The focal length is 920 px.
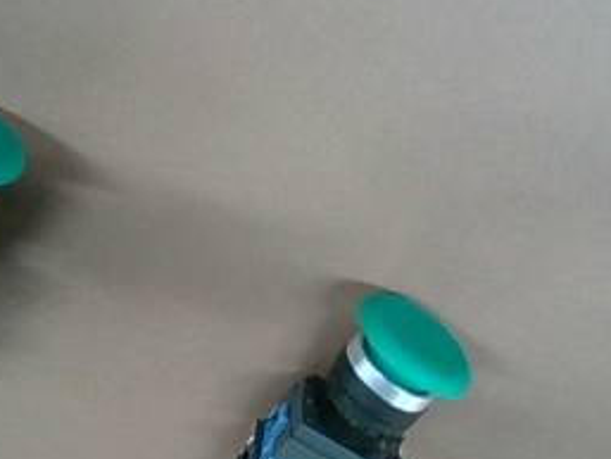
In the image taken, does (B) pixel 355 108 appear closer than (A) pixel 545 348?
Yes

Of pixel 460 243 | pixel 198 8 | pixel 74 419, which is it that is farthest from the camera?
pixel 74 419

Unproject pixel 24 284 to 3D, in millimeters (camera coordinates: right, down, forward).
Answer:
(-85, 16, 280)

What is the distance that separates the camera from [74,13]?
0.25 m

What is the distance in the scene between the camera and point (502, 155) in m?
0.27

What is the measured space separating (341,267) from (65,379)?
94mm

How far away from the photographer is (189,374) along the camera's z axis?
291 millimetres

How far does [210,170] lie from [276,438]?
0.08 m

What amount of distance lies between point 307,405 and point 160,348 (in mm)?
50

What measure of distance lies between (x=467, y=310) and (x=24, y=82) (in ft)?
0.48

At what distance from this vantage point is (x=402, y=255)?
0.906ft

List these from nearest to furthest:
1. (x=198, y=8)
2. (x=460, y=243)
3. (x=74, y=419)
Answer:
1. (x=198, y=8)
2. (x=460, y=243)
3. (x=74, y=419)

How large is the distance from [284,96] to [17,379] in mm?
124

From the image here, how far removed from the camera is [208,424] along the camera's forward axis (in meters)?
0.30

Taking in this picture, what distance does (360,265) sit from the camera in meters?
0.28

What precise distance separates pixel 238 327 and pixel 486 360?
0.08m

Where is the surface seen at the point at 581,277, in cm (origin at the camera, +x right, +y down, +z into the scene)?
(8.3, 1.4, 27.8)

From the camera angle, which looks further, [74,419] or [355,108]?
[74,419]

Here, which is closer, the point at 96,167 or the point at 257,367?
the point at 96,167

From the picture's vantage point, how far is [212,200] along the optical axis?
0.27 meters

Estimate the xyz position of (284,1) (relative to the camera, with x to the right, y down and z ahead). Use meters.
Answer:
(-0.006, -0.062, 0.249)

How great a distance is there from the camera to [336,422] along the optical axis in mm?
268

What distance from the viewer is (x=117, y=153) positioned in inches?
10.44
